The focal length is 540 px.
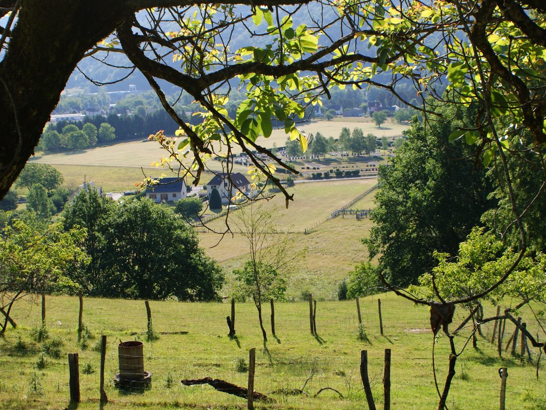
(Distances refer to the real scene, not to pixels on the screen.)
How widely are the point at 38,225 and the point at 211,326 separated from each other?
31054 mm

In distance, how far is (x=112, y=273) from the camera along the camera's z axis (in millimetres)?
35221

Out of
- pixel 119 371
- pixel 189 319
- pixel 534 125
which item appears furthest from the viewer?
pixel 189 319

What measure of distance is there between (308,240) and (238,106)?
46748 mm

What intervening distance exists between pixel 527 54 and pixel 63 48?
8.78ft

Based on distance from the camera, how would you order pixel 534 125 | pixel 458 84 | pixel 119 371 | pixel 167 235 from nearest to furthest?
pixel 534 125 → pixel 458 84 → pixel 119 371 → pixel 167 235

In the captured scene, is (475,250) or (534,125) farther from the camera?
(475,250)

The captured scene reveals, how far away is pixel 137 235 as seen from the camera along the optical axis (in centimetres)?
3651

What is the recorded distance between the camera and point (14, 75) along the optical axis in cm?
219

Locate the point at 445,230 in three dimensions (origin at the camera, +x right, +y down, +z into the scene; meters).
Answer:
(9.78, 1.46, 30.54)

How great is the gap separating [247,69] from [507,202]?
2266cm

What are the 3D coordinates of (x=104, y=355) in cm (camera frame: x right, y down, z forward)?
(-337, 301, 1092)

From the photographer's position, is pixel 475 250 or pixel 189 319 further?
pixel 189 319

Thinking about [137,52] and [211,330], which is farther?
[211,330]

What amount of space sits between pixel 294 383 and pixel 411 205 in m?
19.2

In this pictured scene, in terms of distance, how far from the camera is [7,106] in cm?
222

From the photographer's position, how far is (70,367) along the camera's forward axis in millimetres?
10111

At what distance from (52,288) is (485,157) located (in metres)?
24.7

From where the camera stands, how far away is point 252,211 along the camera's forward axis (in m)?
24.7

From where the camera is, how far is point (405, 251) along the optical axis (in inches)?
1212

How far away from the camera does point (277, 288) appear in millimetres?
27331

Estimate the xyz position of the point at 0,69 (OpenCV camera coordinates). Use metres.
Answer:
(-1.08, -0.54, 2.19)

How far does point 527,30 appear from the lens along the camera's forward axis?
8.25ft
